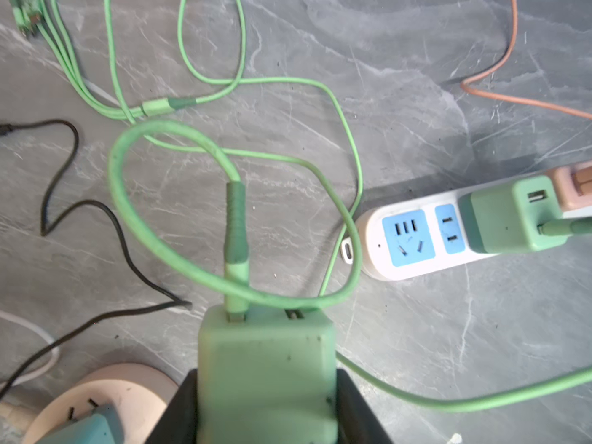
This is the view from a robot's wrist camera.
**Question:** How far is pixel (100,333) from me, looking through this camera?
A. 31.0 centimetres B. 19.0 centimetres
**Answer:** B

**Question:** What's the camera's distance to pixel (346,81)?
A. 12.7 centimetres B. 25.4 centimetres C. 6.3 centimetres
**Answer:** B

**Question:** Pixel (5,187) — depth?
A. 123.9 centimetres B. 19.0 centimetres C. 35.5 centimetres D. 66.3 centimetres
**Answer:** B

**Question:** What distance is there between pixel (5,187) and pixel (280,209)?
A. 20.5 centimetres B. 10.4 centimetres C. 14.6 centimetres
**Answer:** A

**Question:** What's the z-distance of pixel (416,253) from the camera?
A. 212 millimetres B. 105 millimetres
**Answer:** A

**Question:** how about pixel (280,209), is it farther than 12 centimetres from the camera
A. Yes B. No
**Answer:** A

